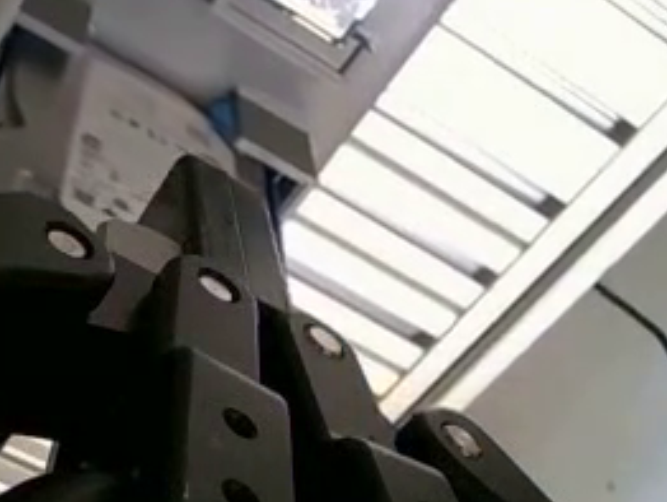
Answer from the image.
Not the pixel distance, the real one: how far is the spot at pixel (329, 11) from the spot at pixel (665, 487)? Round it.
Approx. 154 centimeters.

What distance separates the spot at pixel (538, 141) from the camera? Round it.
Approx. 41 centimeters.

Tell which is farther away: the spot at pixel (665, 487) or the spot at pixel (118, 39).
The spot at pixel (665, 487).

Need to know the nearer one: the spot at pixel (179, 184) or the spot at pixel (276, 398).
The spot at pixel (276, 398).

